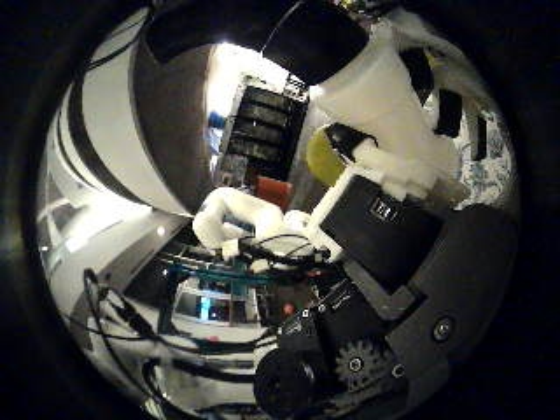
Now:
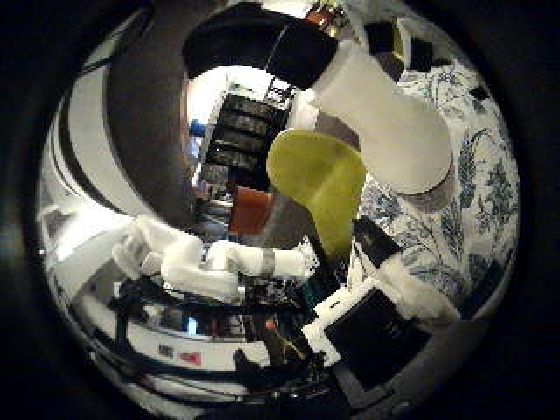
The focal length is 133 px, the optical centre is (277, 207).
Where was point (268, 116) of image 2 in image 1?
[287, 108]
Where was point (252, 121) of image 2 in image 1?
[271, 113]
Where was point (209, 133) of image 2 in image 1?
[229, 124]
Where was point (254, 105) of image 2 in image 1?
[273, 97]
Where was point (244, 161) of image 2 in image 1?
[263, 152]
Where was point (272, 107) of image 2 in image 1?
[291, 99]
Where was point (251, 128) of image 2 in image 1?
[270, 120]
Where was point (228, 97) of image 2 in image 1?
[247, 89]
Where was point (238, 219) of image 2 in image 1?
hidden
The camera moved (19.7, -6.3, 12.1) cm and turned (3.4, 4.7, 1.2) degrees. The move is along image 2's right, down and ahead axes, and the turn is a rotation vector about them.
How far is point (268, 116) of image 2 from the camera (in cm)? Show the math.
Same point in image 1: (287, 108)
Lens distortion: too large to triangulate
Depth by eye ≈ 312.2 cm
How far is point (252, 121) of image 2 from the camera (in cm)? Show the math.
Same point in image 1: (271, 113)
Lens distortion: too large to triangulate
Depth by eye ≈ 307.4 cm
